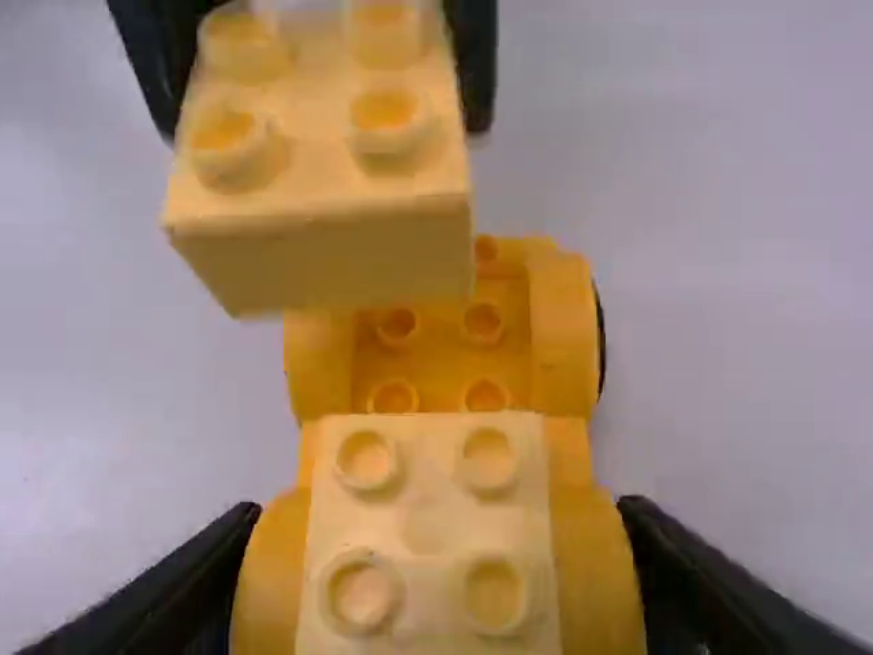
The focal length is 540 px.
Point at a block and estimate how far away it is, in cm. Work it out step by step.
Position in the image: (319, 184)
Endpoints: (174, 165), (465, 148)
Apparent size = sqrt((465 - 174)^2 + (165 - 148)^2) = 291 px
Physical size: about 3.1 cm
Distance from the camera = focal length * physical size / apparent size = 540 * 3.1 / 291 = 5.8 cm
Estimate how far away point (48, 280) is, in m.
0.164
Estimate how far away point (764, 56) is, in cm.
16.6
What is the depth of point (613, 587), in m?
0.069
